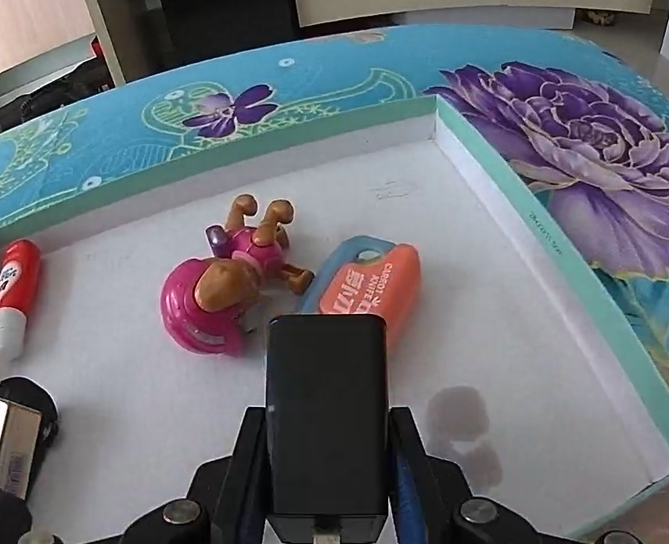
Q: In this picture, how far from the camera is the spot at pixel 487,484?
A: 0.152 metres.
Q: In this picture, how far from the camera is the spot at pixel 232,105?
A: 0.326 metres.
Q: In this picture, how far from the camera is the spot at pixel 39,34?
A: 1.100 metres.
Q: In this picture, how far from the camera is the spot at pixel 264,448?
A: 0.102 metres.
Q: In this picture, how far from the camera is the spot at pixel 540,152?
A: 0.264 metres.
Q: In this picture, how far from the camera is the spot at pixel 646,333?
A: 0.179 metres.
